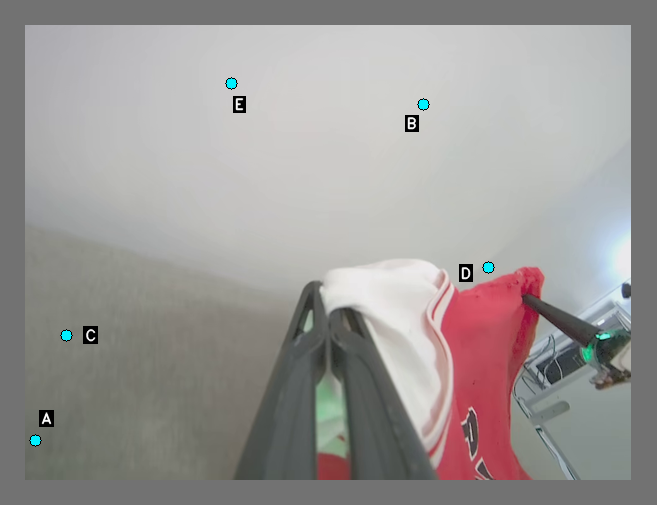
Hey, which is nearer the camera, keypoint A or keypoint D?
keypoint A
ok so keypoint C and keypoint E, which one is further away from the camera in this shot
keypoint E
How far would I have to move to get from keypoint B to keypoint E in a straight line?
~22.3 cm
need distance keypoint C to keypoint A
~6.4 cm
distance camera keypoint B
~37.2 cm
